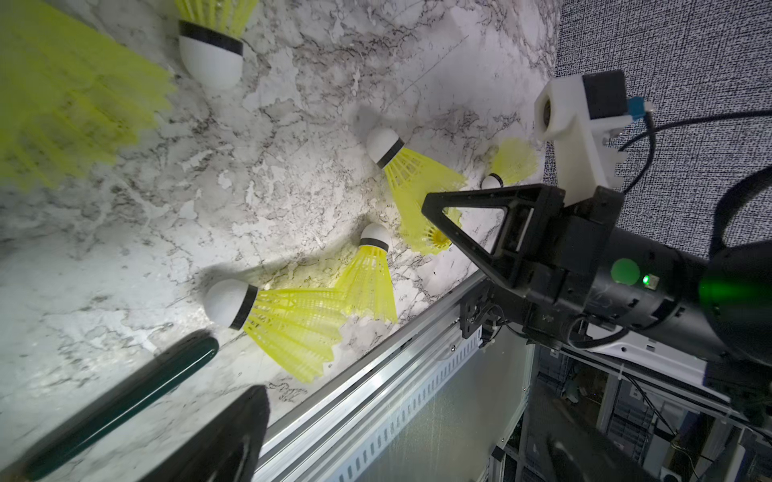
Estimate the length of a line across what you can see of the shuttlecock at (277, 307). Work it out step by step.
True size ≈ 7.0 cm
Endpoints: (237, 280), (333, 345)
Size in pixels = √((333 − 237)² + (345 − 280)²) = 116 px
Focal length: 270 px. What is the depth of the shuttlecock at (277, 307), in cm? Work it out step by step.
Depth = focal length × true size / size in pixels = 270 × 7.0 / 116 = 16.3 cm
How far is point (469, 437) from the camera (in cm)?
54.2
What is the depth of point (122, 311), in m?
0.139
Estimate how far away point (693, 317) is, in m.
0.142
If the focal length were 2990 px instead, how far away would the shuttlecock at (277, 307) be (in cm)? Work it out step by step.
Depth = focal length × true size / size in pixels = 2990 × 7.0 / 116 = 180.4 cm
